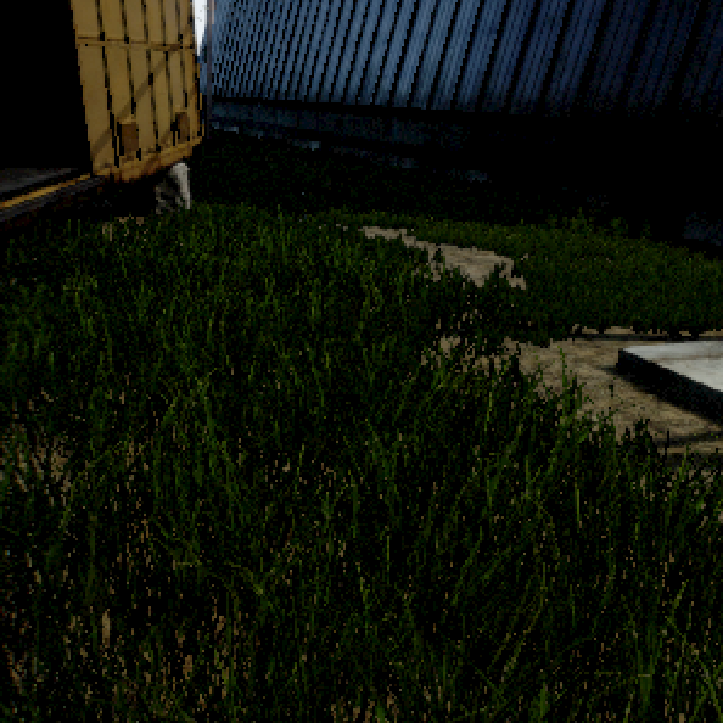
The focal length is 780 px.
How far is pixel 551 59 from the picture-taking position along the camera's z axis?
18.4 meters

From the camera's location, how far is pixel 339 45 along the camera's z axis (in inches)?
1235

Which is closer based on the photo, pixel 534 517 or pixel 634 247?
pixel 534 517

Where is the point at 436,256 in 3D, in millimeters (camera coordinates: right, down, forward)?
(1010, -1350, 9848)

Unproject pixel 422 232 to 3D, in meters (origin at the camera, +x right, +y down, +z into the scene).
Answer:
(1.03, -2.07, 12.29)

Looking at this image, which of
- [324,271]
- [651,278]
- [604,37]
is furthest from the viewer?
[604,37]

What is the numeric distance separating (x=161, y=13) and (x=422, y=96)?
45.0 ft

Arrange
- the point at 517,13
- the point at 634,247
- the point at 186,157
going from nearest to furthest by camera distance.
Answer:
the point at 634,247
the point at 186,157
the point at 517,13

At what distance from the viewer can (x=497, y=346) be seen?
6840mm

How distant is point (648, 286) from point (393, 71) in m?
19.8

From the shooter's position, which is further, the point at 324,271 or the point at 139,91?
the point at 139,91

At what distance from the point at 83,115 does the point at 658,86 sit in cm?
1134

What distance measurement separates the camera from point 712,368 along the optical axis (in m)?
5.96

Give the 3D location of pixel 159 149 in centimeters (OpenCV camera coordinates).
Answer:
(-292, -315, 1175)

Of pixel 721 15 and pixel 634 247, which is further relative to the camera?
pixel 721 15

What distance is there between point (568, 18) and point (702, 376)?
15.2 meters

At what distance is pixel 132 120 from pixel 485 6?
1464 cm

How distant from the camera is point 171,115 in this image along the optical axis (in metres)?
12.4

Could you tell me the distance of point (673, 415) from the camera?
5.42 meters

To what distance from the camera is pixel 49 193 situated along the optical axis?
27.0 feet

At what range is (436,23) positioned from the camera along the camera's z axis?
24160mm

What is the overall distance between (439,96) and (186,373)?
20338 mm

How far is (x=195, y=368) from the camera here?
4562 mm
